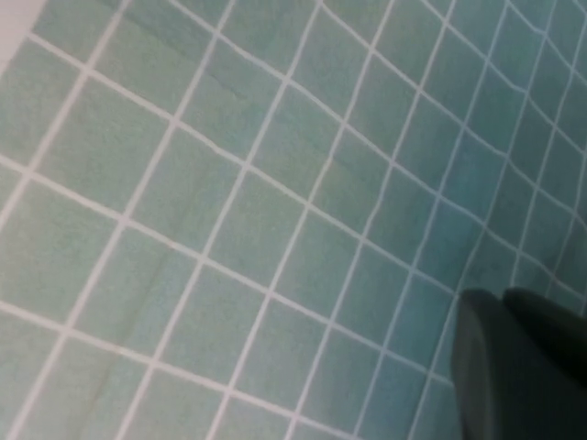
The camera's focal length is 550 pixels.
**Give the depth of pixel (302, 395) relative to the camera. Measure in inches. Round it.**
approx. 11 inches

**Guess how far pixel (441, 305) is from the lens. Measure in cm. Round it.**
approx. 34 centimeters

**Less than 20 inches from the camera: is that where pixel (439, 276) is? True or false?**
true

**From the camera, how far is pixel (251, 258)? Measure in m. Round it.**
approx. 0.27 meters

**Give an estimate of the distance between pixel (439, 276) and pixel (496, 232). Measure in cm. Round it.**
approx. 6 centimeters

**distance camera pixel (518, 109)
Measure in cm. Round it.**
approx. 39 centimeters

